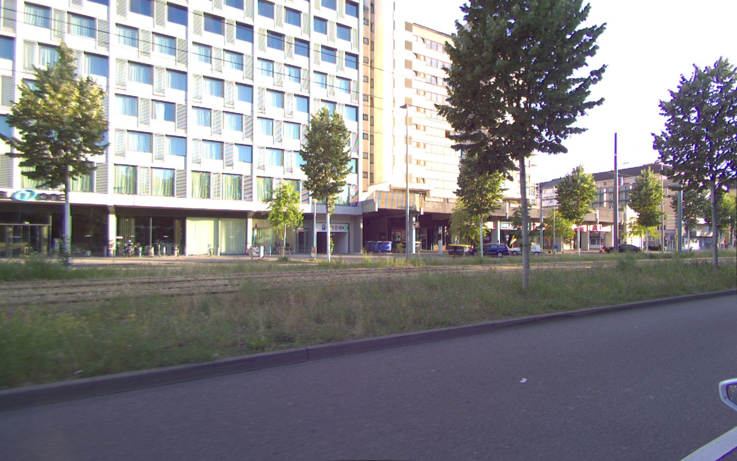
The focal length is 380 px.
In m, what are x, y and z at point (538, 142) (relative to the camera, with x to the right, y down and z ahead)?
(3.66, -1.90, 8.27)

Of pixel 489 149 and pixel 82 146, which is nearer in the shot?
pixel 489 149

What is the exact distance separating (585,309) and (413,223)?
38.6 m

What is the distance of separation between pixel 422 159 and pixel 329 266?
4834cm

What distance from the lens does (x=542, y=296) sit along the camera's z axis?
306 inches

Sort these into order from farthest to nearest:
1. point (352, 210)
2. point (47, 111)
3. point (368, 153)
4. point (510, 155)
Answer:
point (368, 153) → point (352, 210) → point (47, 111) → point (510, 155)

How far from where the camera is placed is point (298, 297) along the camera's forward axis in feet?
25.5

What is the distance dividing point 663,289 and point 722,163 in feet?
26.3

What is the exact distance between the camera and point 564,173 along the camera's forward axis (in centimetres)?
2859

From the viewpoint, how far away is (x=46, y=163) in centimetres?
1318

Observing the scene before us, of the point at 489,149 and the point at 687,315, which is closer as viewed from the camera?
the point at 687,315

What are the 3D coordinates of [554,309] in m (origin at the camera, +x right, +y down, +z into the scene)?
(3.30, 1.31, 6.80)

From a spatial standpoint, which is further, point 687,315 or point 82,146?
point 82,146

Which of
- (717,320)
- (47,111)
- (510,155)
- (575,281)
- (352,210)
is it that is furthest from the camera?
(352,210)

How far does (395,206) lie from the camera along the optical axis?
4123 cm

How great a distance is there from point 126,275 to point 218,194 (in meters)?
24.8

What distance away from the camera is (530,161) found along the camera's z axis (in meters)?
73.7

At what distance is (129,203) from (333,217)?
19.6 meters

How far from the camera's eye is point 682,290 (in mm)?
9208

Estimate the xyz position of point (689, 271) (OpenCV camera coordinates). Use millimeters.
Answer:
(10226, 1179, 12145)

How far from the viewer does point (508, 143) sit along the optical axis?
864 cm

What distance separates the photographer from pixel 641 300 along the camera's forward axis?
26.7ft

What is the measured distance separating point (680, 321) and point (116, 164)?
37.2 m
